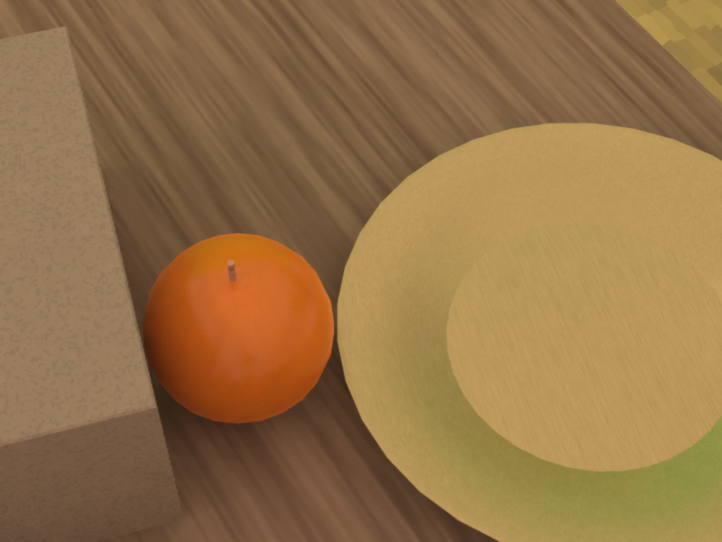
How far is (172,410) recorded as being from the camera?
513mm

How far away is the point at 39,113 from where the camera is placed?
1.587 ft

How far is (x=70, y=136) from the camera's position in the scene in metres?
0.478

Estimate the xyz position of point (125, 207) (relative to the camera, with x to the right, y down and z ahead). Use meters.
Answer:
(-0.100, -0.027, 0.567)

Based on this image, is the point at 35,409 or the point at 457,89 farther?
the point at 457,89

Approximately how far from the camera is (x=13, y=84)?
1.613ft

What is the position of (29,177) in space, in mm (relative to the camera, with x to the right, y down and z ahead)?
(-115, -33, 467)

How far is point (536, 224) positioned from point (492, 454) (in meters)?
0.110

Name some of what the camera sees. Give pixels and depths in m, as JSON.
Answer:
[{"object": "plate", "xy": [548, 334], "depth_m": 0.528}]

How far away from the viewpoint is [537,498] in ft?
1.577

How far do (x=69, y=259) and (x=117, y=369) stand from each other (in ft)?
0.154

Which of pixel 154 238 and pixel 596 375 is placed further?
pixel 154 238

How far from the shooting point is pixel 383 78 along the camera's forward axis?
610 mm

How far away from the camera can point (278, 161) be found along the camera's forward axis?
1.909 feet

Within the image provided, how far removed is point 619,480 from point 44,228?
224mm

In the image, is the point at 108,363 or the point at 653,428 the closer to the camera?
the point at 108,363

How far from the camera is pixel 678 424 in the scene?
1.662ft

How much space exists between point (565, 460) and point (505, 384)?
38 mm
